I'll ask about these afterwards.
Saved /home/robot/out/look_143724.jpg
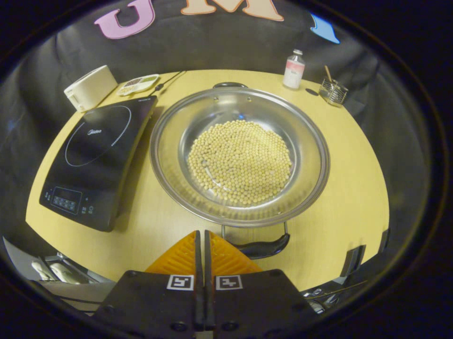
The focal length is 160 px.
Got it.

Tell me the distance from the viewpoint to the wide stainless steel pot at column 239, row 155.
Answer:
The wide stainless steel pot at column 239, row 155 sits about 274 mm away.
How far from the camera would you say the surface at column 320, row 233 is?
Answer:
The depth is 204 mm.
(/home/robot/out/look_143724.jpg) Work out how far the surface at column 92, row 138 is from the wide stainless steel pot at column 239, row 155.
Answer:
It's about 314 mm.
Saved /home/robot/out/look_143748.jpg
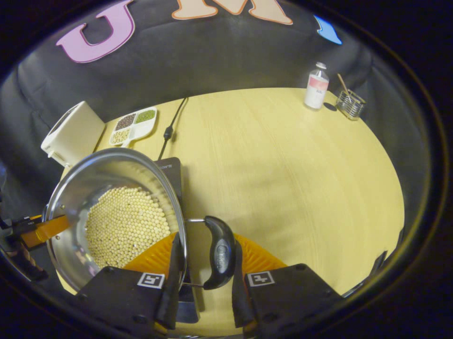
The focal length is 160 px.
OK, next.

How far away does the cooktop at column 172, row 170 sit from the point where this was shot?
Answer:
The camera is 236 mm from the cooktop at column 172, row 170.
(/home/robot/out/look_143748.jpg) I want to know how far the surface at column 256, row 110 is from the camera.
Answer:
Close to 399 mm.
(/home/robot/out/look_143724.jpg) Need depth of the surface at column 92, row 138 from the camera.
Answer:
It's roughly 220 mm from the lens.
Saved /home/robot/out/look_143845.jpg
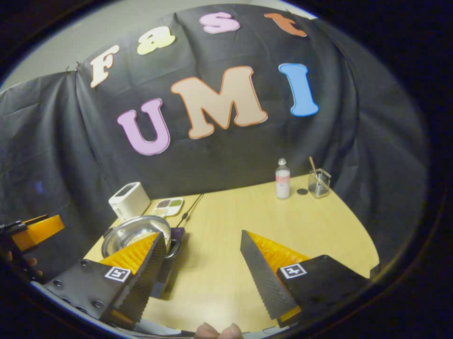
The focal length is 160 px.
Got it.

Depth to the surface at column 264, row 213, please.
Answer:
I'd estimate 566 mm.
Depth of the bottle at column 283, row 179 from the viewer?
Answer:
Roughly 586 mm from the viewpoint.
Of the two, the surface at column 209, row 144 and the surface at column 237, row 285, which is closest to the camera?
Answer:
The surface at column 237, row 285 is in front.
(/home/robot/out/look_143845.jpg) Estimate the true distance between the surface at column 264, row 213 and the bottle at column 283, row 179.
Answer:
168 mm
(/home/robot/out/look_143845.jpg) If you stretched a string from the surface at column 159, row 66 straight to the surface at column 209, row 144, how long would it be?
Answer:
It comes to 495 mm.
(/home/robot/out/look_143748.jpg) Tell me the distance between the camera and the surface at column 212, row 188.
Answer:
276 mm, roughly.
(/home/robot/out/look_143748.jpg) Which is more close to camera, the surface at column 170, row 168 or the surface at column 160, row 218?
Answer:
The surface at column 160, row 218, by the look of it.
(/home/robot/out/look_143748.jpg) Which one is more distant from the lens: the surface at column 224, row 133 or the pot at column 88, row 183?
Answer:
It would be the surface at column 224, row 133.
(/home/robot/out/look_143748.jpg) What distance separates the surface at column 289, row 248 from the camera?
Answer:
The camera is 205 mm from the surface at column 289, row 248.
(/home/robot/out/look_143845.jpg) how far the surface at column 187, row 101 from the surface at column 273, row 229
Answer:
It comes to 665 mm.
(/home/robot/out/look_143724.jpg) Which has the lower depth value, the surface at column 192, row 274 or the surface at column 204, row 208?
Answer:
The surface at column 192, row 274 is closer to the camera.
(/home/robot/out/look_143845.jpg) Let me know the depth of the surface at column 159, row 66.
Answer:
479 mm, roughly.
